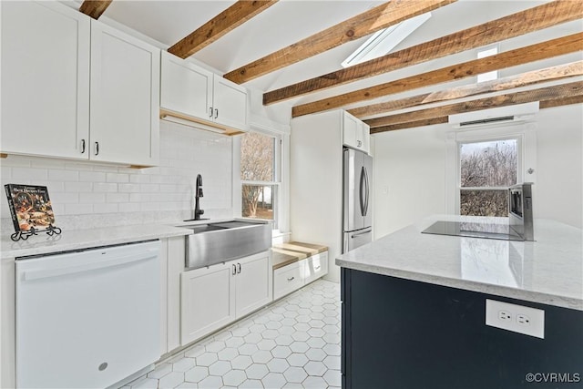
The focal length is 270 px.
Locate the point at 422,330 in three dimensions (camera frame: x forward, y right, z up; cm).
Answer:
(102, 49, -51)

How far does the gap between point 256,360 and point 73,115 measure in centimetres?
202

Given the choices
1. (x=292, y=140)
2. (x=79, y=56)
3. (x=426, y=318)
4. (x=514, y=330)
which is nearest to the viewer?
(x=514, y=330)

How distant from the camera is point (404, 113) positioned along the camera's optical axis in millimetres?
4242

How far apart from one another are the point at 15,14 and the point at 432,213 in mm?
5128

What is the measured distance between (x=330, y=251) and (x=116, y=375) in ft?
8.57

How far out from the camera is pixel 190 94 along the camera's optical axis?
2281 millimetres

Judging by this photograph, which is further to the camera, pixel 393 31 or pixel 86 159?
pixel 393 31

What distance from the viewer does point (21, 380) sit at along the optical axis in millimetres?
1259

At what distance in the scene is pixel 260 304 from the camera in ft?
8.63

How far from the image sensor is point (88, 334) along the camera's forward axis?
4.79 ft

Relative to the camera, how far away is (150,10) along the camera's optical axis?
2.13 m

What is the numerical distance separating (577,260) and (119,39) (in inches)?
110

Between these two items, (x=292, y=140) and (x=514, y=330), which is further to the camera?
(x=292, y=140)

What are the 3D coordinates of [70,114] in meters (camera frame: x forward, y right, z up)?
(1.65, -1.34, 0.49)

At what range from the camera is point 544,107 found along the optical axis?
3672 mm

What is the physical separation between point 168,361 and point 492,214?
4.78 m

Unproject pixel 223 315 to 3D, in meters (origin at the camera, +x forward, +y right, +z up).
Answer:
(2.24, -0.56, -1.00)

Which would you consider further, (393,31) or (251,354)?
(393,31)

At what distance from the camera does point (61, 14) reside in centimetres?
160

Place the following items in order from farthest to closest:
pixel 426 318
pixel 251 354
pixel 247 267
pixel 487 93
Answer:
pixel 487 93
pixel 247 267
pixel 251 354
pixel 426 318

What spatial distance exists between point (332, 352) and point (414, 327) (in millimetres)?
1256

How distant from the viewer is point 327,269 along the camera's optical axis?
370cm
